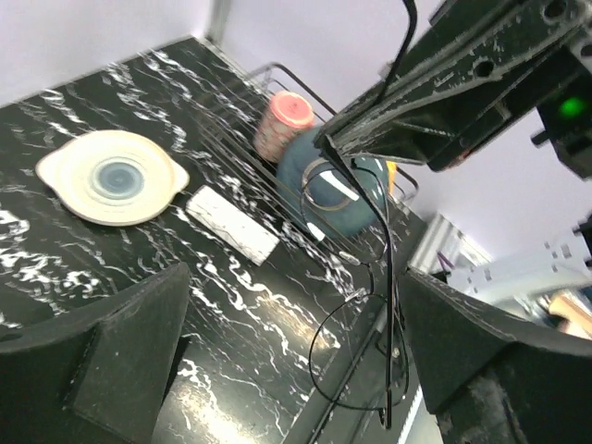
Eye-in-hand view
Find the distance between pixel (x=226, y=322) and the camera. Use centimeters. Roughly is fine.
57 cm
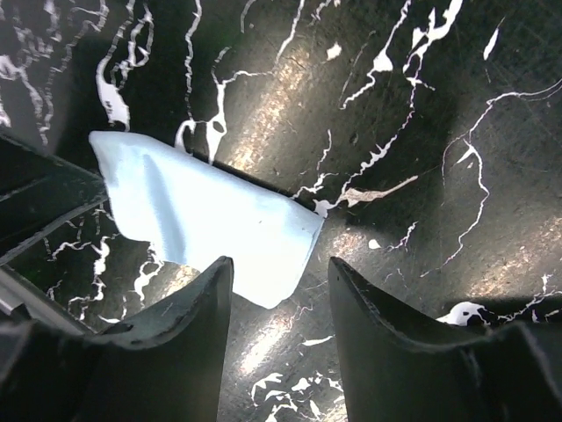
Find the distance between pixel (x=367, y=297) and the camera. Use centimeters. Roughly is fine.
9 cm
